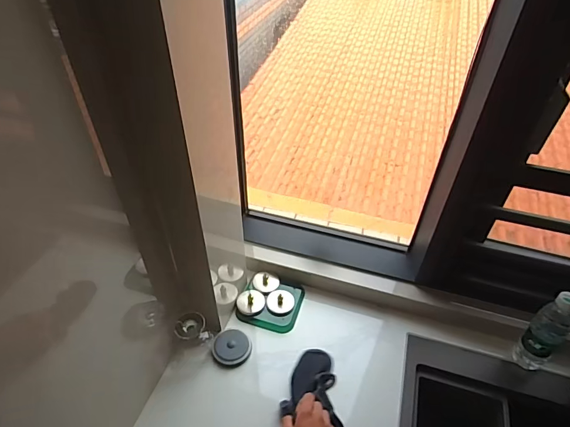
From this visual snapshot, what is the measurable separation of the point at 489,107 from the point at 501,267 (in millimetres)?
456

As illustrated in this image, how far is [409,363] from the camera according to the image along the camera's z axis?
864 millimetres

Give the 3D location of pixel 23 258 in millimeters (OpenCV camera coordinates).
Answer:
(-707, 123, 1049)

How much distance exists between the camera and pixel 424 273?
36.31 inches

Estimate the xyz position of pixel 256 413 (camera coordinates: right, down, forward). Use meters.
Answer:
(-0.058, 0.402, 0.774)

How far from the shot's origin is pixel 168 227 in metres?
0.699

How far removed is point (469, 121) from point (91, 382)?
2.878 ft

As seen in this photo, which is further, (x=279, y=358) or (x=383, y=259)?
(x=383, y=259)

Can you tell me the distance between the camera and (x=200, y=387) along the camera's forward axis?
32.01 inches

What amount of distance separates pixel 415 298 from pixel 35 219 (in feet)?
3.405

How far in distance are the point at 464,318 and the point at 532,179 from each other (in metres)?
0.356

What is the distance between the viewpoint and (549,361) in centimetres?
84.6

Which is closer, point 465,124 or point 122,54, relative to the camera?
point 122,54

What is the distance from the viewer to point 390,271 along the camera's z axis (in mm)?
976

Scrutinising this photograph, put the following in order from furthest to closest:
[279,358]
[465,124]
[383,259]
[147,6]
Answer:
[383,259] → [279,358] → [465,124] → [147,6]

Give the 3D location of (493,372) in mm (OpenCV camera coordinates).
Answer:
(480, 365, 887)

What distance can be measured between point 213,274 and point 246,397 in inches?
12.77

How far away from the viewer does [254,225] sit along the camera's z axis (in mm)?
1096

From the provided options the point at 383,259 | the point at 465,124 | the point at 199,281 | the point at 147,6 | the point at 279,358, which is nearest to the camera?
the point at 147,6

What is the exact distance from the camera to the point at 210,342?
2.836ft

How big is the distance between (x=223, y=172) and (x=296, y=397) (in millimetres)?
478

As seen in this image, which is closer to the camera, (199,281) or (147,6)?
(147,6)

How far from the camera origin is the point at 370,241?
102.1 centimetres
